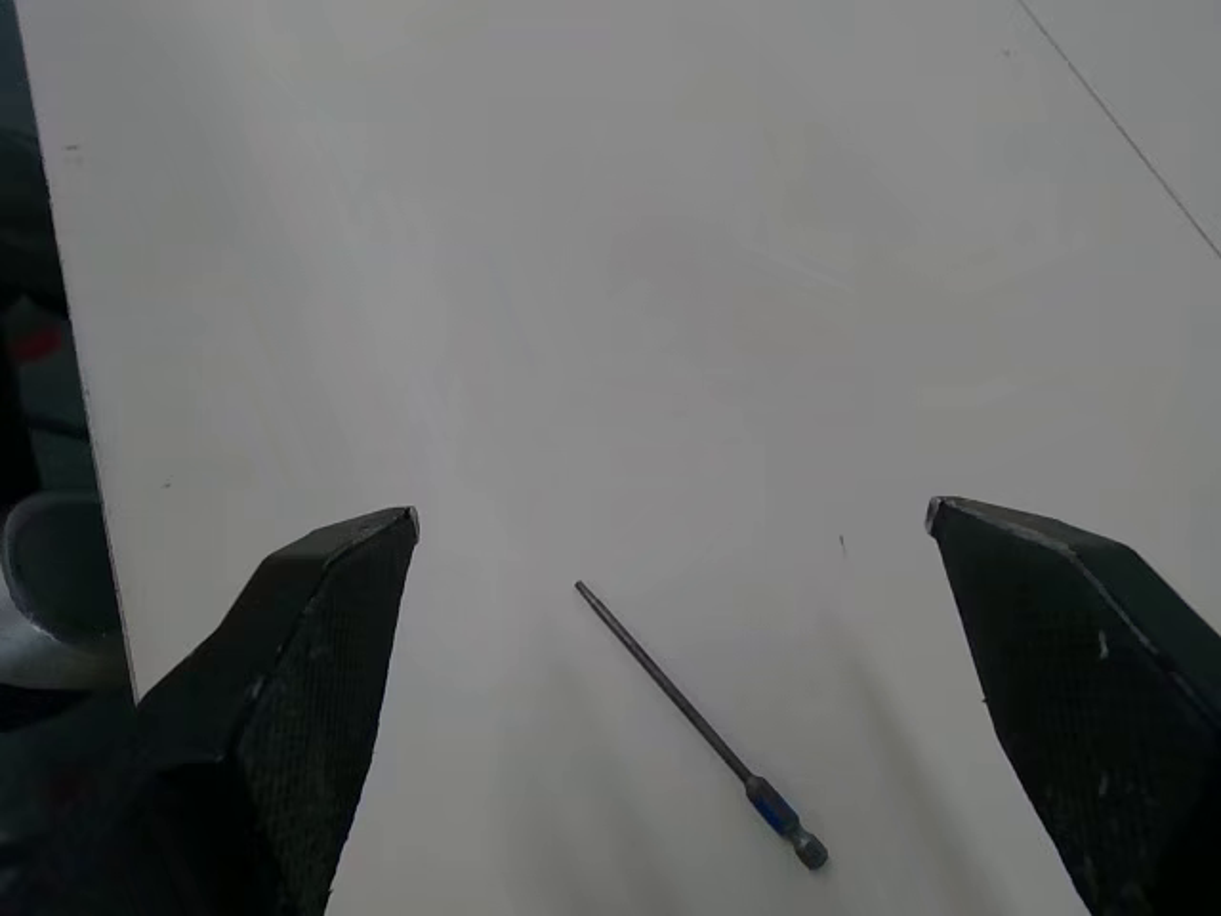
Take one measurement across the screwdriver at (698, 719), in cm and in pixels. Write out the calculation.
Physical span ≈ 8.9 cm
Endpoints: (587, 586), (821, 865)
Span in the image = sqrt((821 - 587)^2 + (865 - 586)^2) = 364 px
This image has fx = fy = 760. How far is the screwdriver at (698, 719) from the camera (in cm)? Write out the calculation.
Depth = focal length * physical span / span in the image = 760 * 8.9 / 364 = 18.6 cm
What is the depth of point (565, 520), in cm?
21.1
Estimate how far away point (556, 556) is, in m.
0.207
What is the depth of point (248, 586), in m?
0.072
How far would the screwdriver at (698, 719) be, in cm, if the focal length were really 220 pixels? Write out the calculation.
Depth = focal length * physical span / span in the image = 220 * 8.9 / 364 = 5.4 cm
